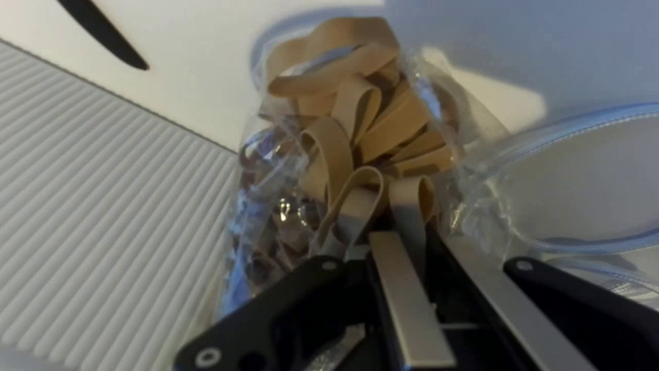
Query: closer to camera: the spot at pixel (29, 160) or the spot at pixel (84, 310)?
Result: The spot at pixel (84, 310) is nearer.
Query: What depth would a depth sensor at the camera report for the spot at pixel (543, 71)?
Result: 166 mm, roughly.
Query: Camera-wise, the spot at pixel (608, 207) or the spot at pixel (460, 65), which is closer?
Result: The spot at pixel (460, 65) is nearer the lens.
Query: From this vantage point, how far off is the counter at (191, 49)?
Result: Estimated at 208 mm.
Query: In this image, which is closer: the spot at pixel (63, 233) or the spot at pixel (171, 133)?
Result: The spot at pixel (63, 233) is the nearer one.
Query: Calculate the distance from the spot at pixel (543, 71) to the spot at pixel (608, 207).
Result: 97 mm or so.
